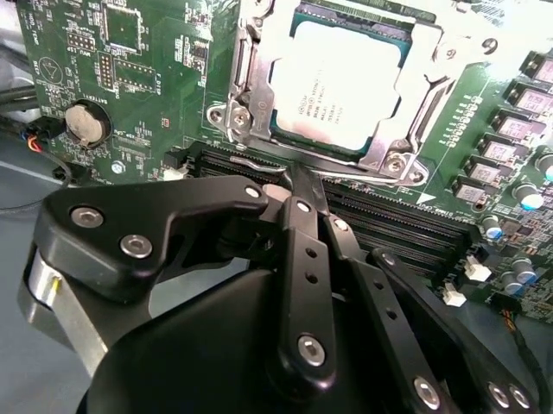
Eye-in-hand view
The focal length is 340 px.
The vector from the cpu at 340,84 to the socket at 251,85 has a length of 3.6 centimetres.
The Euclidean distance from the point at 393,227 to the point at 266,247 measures 8.3 centimetres.
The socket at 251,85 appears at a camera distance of 14.0 centimetres.
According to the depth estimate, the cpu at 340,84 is 13.0 centimetres from the camera.
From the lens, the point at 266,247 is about 11.3 centimetres away.
